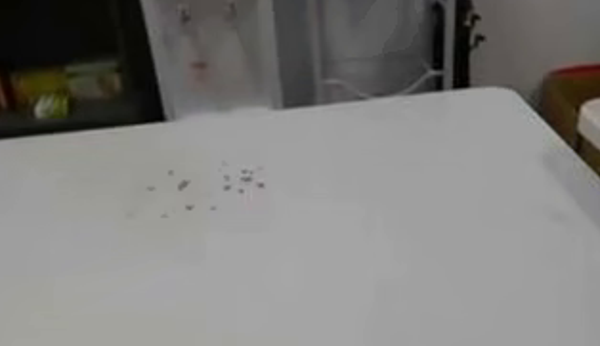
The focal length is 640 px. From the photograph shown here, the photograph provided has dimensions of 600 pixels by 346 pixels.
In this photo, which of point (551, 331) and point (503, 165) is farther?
point (503, 165)

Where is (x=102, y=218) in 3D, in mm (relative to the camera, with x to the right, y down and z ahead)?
(-162, 38, 517)

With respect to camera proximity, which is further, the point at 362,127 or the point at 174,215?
the point at 362,127

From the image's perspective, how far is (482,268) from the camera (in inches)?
16.07

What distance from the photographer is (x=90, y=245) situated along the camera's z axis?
482 millimetres

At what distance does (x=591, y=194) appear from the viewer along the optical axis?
47.6cm

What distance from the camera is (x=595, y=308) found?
36.3cm

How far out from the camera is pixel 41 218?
0.527m

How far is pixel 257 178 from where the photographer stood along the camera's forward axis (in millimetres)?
554

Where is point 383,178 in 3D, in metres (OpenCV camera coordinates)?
(0.069, 0.006, 0.532)

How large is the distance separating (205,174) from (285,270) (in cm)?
17.1

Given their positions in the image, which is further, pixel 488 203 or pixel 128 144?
pixel 128 144

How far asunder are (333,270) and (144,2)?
3.916ft

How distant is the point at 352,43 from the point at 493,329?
5.334 ft

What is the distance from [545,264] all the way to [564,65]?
5.721 feet

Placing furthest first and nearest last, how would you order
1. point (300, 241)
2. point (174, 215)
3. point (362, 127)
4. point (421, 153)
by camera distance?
point (362, 127) → point (421, 153) → point (174, 215) → point (300, 241)

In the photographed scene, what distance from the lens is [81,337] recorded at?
0.385 m

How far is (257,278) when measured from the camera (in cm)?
42.4

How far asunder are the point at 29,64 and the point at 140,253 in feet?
5.219

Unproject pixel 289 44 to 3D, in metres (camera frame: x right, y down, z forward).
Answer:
(-0.031, -0.369, 1.892)

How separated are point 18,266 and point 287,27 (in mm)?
1497

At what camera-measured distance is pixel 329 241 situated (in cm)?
45.4

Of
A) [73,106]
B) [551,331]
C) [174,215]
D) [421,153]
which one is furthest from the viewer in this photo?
[73,106]
